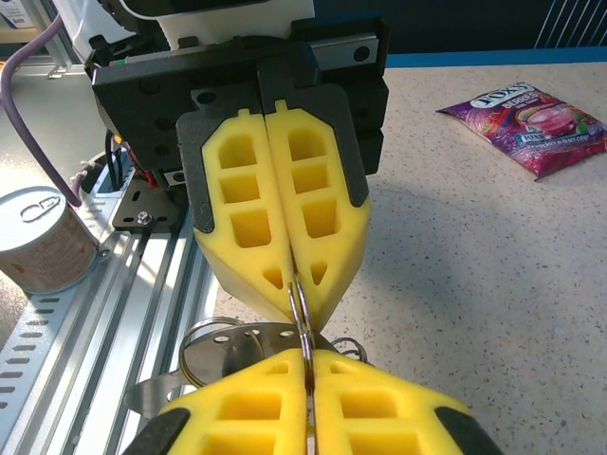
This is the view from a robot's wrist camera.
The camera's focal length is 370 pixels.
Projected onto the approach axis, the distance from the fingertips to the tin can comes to 7.4in.
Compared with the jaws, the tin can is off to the left.
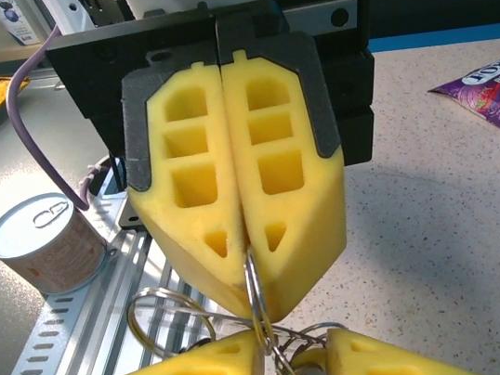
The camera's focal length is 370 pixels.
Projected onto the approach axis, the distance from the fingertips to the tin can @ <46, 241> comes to 7.4in.
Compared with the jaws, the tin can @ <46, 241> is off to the left.
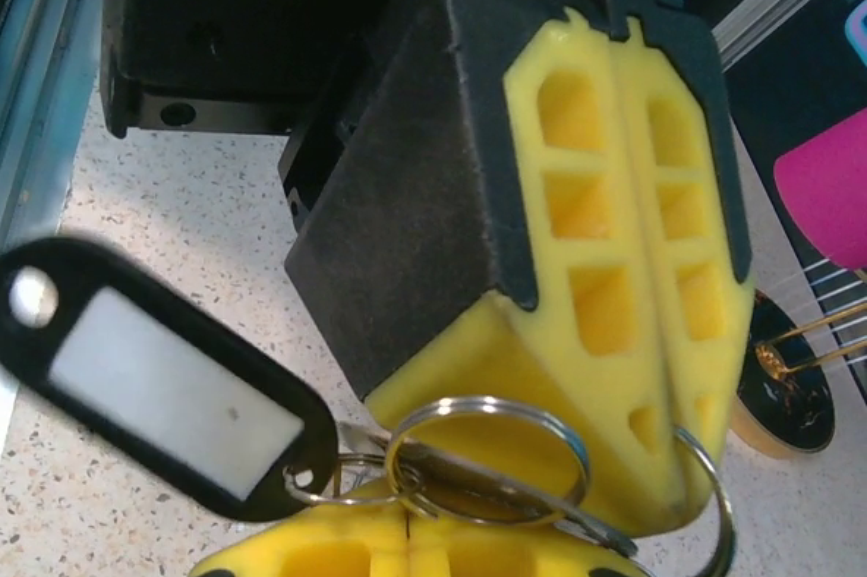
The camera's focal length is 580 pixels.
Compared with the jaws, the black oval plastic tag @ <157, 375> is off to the left.
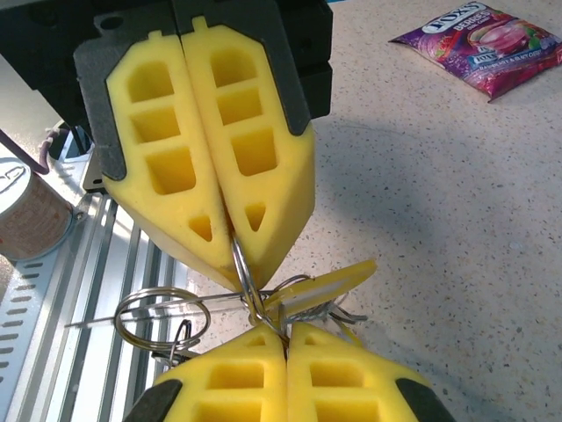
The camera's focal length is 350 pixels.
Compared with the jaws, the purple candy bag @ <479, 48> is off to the right.
